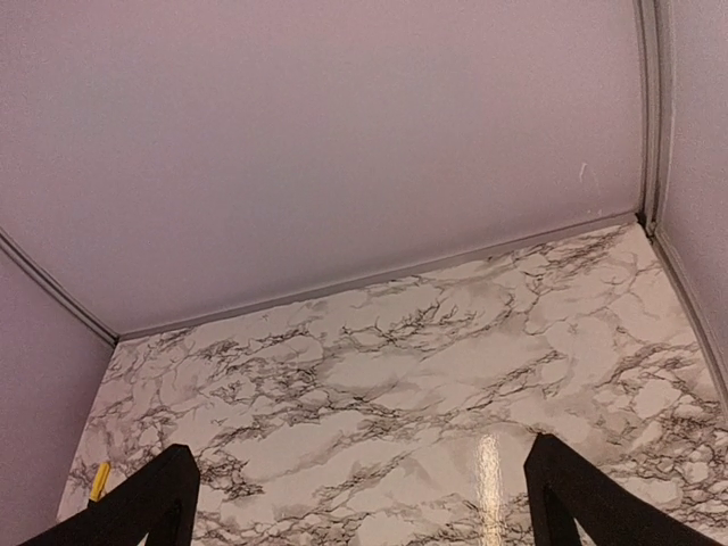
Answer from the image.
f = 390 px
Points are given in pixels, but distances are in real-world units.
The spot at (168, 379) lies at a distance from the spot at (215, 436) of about 8.0 inches.
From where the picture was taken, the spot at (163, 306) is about 30.6 inches away.
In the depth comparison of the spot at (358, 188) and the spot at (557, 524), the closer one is the spot at (557, 524).
